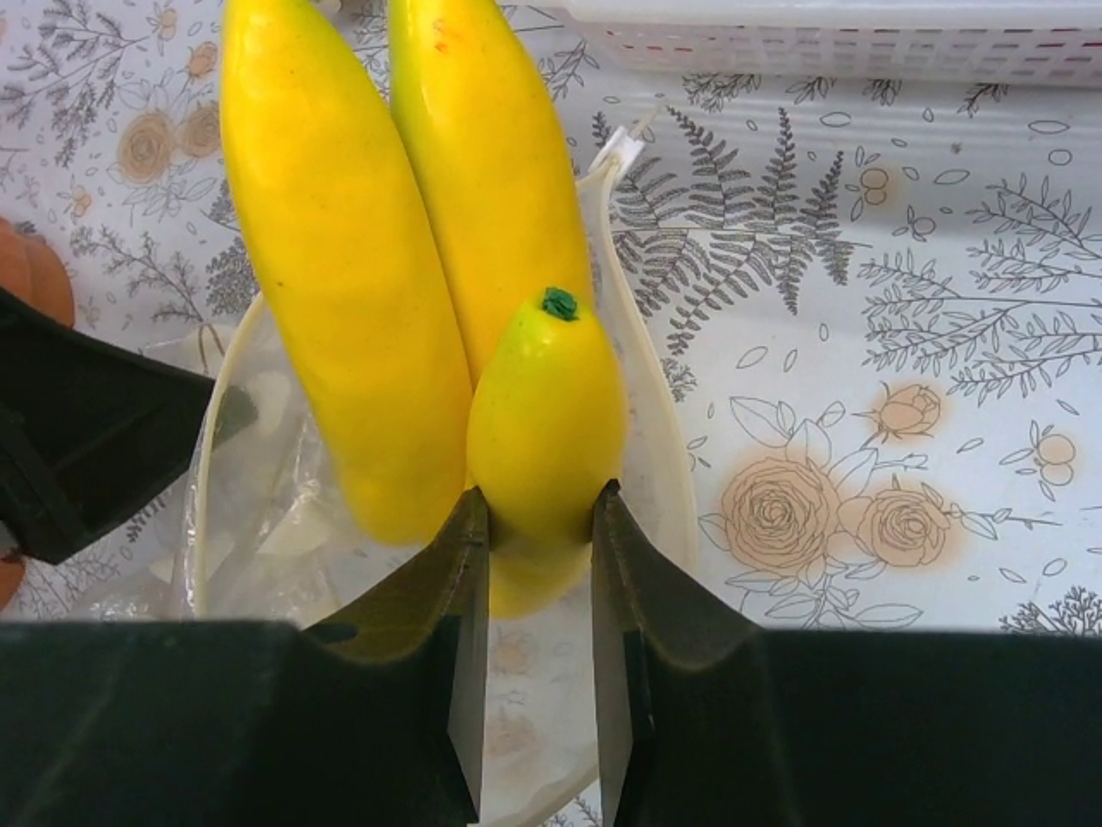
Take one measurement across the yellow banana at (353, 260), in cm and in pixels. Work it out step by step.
Real span ≈ 3.2 cm
Edges: (263, 291), (432, 235)
Span in the image = √((432 − 263)² + (291 − 235)²) = 178 px
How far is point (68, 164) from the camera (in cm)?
37.8
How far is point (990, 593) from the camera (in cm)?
21.9
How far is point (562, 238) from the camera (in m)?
0.13
